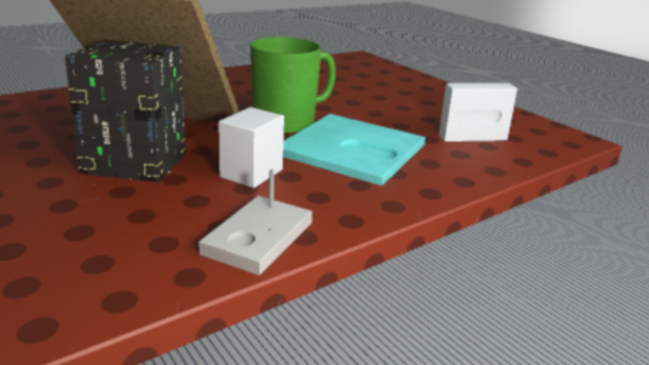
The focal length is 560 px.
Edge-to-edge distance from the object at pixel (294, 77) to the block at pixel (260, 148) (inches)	3.4
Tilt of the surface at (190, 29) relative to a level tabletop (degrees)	50
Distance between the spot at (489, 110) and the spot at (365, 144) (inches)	6.8
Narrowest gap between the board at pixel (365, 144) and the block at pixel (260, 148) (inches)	1.2
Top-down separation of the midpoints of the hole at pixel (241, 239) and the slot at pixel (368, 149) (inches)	9.2
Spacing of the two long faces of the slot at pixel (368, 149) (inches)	1.4
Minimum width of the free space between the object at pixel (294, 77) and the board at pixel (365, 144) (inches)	0.3
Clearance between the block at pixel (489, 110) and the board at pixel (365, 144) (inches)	1.3
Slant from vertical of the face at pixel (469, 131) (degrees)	2
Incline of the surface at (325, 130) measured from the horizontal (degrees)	0
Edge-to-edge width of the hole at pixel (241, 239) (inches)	0.9
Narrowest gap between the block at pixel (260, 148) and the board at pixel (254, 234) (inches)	1.5
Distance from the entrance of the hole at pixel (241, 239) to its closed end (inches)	0.2
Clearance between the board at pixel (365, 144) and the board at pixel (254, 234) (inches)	4.2
